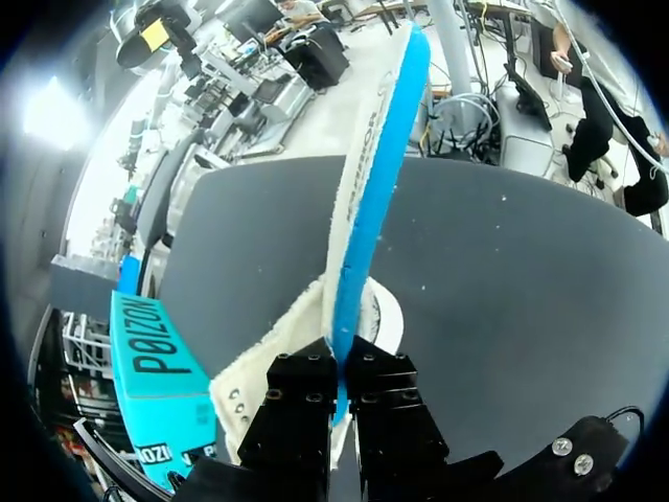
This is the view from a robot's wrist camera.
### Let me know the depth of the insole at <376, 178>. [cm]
5.9

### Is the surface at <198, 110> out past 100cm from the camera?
yes

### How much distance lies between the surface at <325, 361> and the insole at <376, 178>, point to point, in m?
0.069

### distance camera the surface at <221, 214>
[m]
0.359

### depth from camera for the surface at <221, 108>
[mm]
2459

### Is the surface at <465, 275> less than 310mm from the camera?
yes

